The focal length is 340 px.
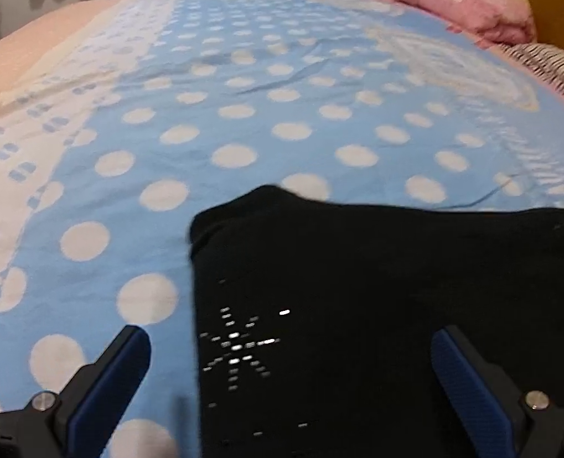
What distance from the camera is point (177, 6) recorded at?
670 mm

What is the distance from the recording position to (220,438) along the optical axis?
0.103 m

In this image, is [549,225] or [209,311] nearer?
[209,311]

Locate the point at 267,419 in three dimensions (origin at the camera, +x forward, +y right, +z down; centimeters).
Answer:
(10.6, -0.6, 6.7)

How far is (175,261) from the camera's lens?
17.1 centimetres

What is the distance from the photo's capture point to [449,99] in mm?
364

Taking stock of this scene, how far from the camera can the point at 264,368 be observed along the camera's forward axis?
0.117 meters

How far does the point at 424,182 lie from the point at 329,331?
15.9cm

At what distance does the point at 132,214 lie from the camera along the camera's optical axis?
0.623 feet

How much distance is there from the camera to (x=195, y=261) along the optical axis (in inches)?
5.87

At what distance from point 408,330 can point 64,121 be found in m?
0.322

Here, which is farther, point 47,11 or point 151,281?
point 47,11

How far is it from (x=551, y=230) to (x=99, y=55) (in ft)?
1.817

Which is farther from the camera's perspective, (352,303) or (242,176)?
(242,176)

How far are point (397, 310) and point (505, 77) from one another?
66.0 centimetres

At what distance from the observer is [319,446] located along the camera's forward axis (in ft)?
0.328

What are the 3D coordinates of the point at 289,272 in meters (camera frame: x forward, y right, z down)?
(0.138, 0.003, 0.018)
